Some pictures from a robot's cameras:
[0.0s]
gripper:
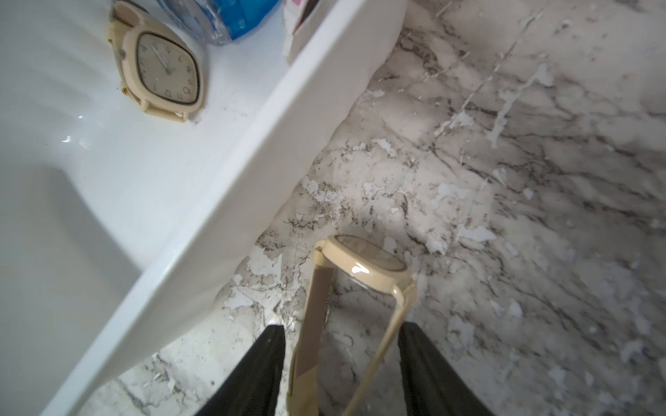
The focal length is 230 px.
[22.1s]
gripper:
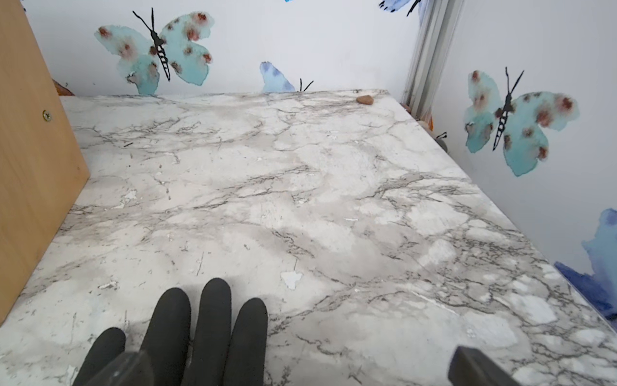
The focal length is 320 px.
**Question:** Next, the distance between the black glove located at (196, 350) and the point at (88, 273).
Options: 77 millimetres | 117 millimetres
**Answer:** 117 millimetres

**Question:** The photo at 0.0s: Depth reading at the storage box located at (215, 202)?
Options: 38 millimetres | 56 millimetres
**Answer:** 56 millimetres

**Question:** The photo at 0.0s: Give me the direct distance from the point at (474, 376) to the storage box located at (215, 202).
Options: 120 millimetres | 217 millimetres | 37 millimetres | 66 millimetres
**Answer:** 120 millimetres

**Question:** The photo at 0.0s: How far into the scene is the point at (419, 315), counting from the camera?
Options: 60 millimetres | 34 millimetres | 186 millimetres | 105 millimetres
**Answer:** 105 millimetres

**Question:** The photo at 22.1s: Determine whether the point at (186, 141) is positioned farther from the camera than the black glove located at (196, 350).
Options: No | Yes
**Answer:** Yes

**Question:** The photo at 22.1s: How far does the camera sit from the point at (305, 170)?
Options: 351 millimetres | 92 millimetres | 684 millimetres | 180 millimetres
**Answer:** 351 millimetres

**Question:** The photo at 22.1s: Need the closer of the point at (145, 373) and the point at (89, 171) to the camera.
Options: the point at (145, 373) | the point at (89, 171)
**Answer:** the point at (145, 373)

